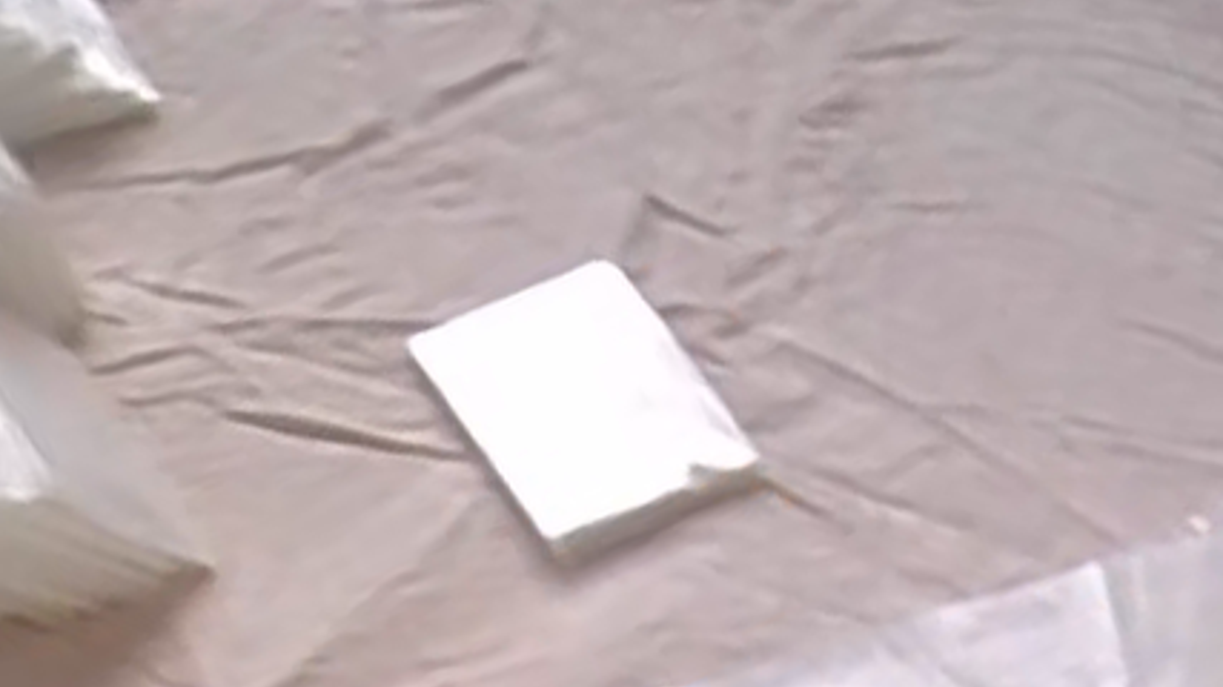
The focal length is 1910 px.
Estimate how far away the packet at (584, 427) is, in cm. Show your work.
Edge pixels: (507, 295), (665, 518)
True size ≈ 7.3 cm
Size in the image = sqrt((665 - 507)^2 + (518 - 295)^2) = 273 px
Depth = focal length * true size / size in the image = 1910 * 7.3 / 273 = 51.1 cm
